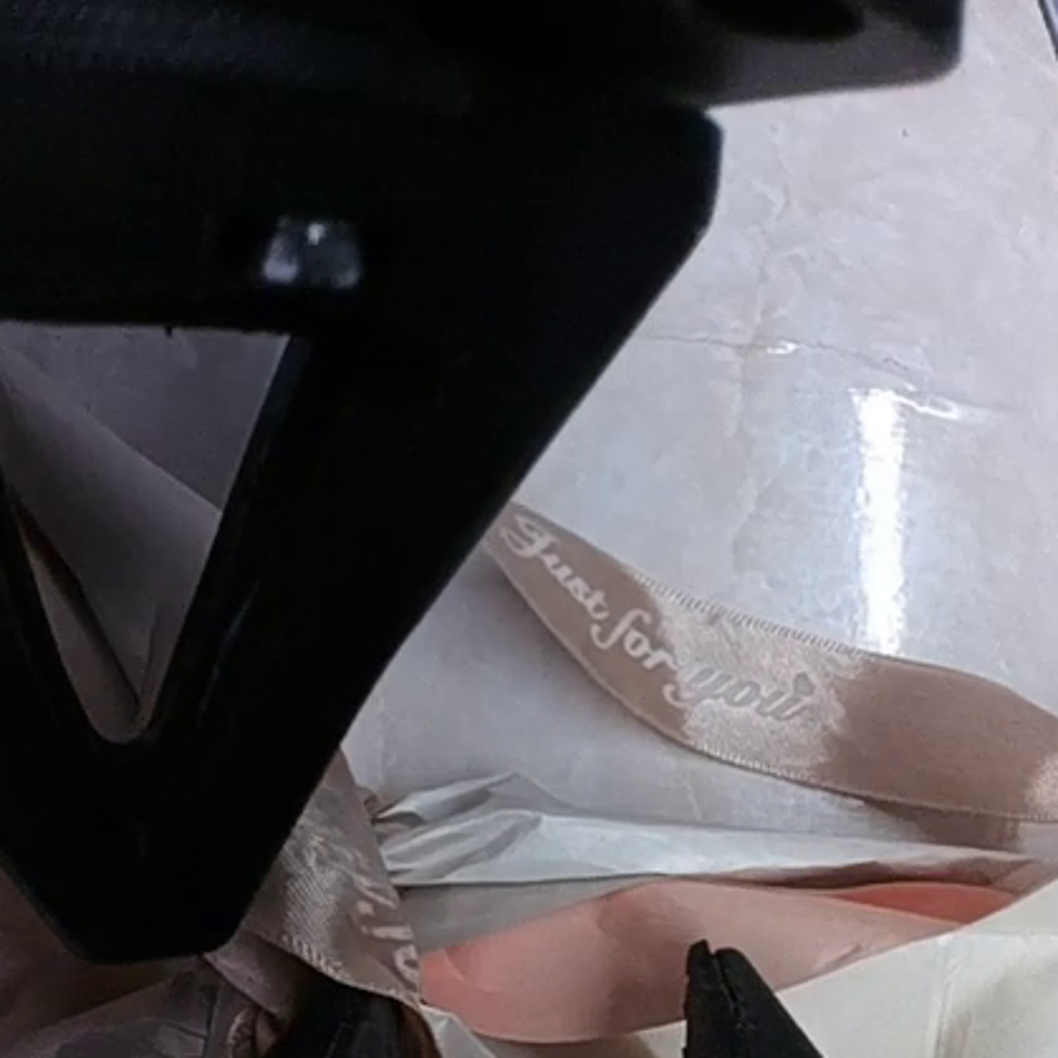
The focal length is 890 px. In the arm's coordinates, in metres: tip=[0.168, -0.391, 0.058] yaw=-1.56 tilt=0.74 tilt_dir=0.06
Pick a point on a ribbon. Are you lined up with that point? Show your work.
Ribbon: pixel (804, 700)
Spot straight below the gripper: (543, 971)
Offset right in the picture ≈ 0.046 m
Offset up in the picture ≈ 0.038 m
Picture right, in the arm's axes = (cos(yaw), sin(yaw)) = (cos(-1.56), sin(-1.56)) = (0.011, -1.000)
Picture up, in the arm's axes = (-sin(yaw), cos(yaw)) = (1.000, 0.011)
Move = offset right · picture right + offset up · picture up = 0.046 · (0.011, -1.000) + 0.038 · (1.000, 0.011) = (0.039, -0.046) m
Goal = tip + move = (0.168, -0.391) + (0.039, -0.046) = (0.207, -0.437) m
Length of the move = √(0.039² + (-0.046)²) = 0.060 m
Lined up (within 0.02 m)? 0.060 ≥ 0.02, so no
